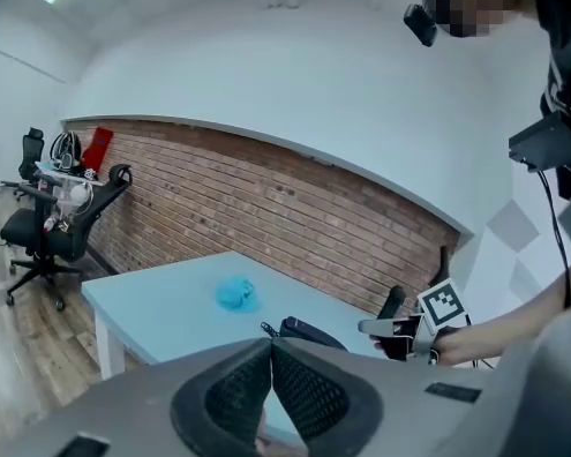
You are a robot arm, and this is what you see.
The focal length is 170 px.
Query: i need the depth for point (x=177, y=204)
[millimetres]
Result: 1051mm.
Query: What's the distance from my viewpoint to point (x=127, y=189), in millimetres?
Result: 1115mm.
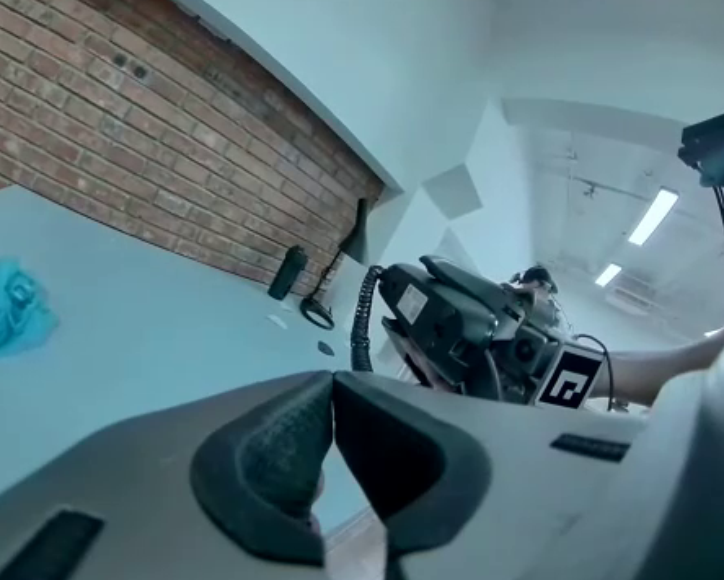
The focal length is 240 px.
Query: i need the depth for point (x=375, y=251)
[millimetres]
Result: 1101mm.
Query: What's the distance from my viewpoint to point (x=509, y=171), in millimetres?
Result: 1895mm.
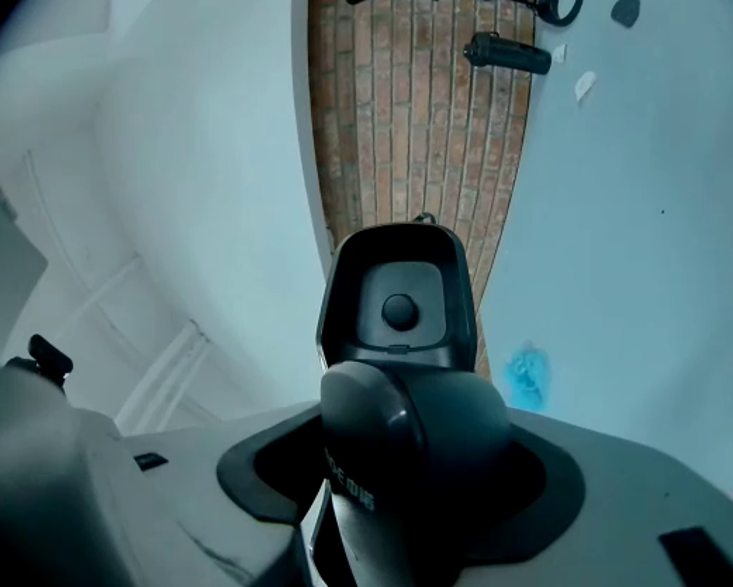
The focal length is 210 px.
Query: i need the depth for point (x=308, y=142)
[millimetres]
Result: 587mm.
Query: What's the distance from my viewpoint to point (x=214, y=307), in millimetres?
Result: 1260mm.
